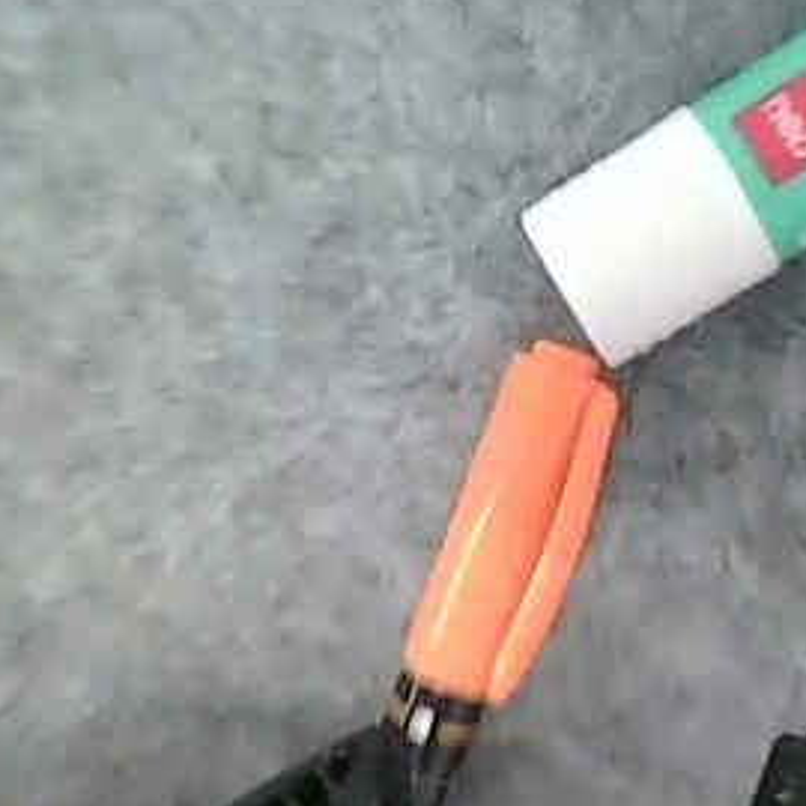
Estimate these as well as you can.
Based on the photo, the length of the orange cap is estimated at four centimetres.
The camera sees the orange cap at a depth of fifteen centimetres.
